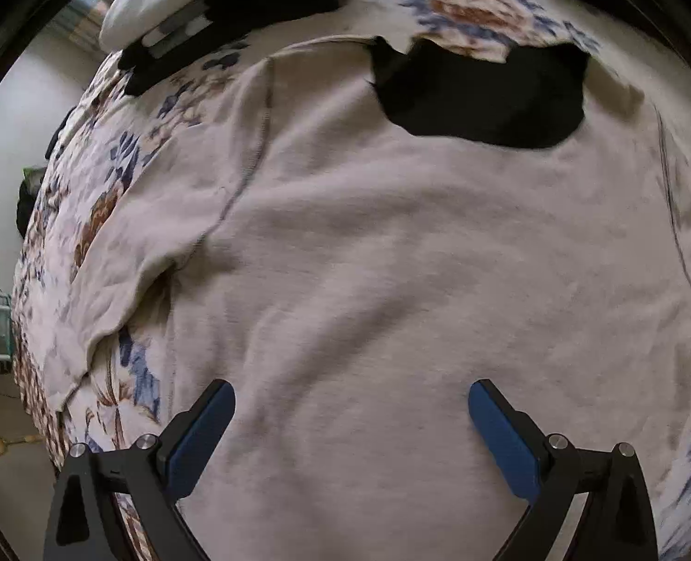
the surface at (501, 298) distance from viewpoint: 5 inches
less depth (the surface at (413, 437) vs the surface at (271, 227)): the surface at (413, 437)
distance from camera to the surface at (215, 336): 6 inches
